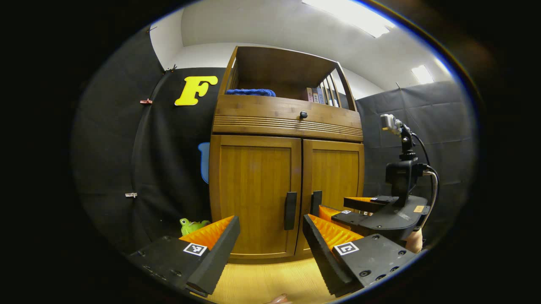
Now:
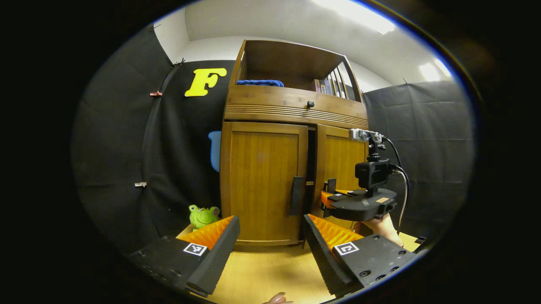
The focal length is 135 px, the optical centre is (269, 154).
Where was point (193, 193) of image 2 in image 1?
[184, 206]
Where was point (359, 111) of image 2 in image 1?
[352, 121]
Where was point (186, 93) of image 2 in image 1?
[176, 102]
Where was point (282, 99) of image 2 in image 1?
[274, 110]
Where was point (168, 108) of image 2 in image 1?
[157, 117]
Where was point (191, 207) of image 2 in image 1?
[182, 220]
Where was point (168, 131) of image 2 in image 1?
[158, 141]
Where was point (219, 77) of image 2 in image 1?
[210, 86]
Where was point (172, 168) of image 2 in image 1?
[162, 180]
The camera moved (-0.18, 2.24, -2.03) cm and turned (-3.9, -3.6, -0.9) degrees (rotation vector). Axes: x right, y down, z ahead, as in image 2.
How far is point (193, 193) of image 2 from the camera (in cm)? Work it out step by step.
Same point in image 1: (184, 206)
Lens distortion: too large to triangulate
Depth by eye ≈ 78.8 cm
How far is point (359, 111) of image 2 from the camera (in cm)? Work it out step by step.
Same point in image 1: (352, 121)
Lens distortion: too large to triangulate
Depth by eye ≈ 44.9 cm
